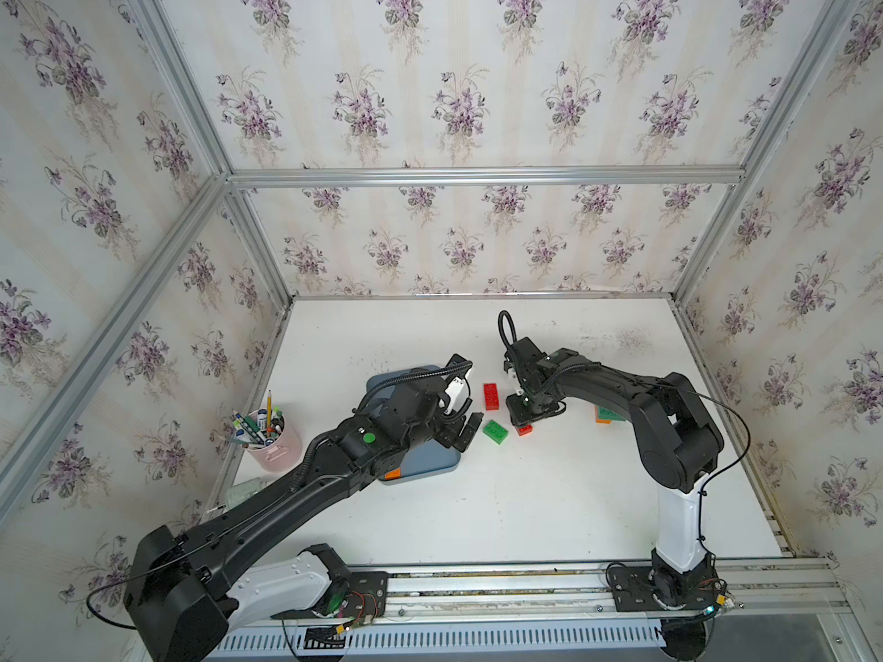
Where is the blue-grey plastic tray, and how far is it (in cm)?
(426, 456), 91.1 cm
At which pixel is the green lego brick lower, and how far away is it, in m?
(493, 430), 0.944 m
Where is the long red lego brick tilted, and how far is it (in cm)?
(491, 394), 100.7 cm
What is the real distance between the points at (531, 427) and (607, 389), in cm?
37.8
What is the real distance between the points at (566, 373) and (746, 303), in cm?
63.5
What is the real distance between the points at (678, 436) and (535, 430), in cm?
45.7
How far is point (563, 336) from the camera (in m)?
1.148
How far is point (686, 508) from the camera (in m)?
0.573
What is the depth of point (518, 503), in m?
0.855
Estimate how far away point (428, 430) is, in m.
0.630
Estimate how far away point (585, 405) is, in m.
1.000
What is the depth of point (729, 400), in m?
1.071
